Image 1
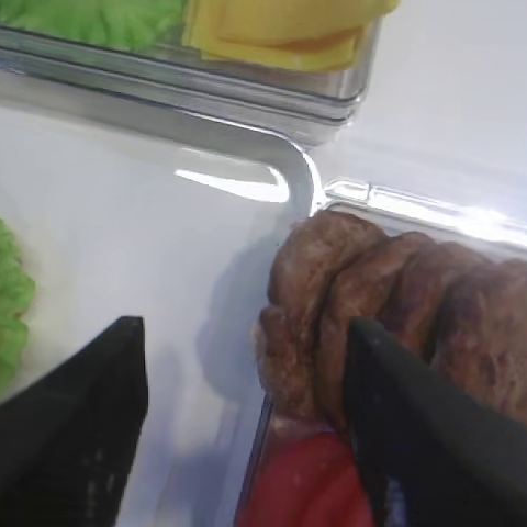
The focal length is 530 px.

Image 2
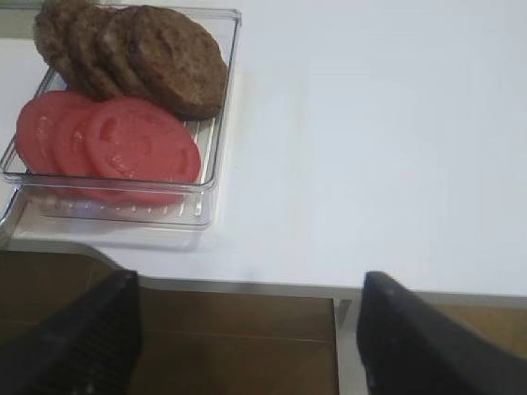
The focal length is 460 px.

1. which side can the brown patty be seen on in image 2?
left
